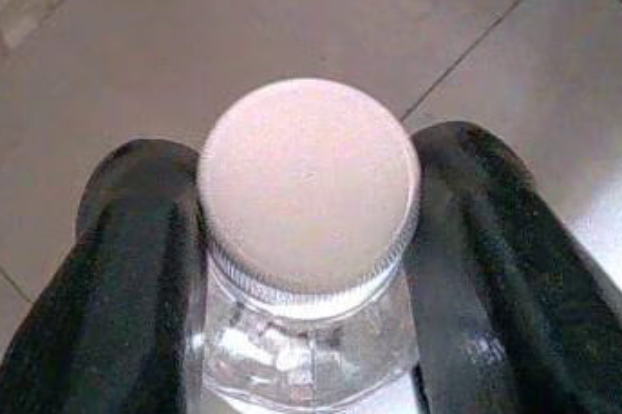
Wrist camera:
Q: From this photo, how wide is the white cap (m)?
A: ~0.025m.
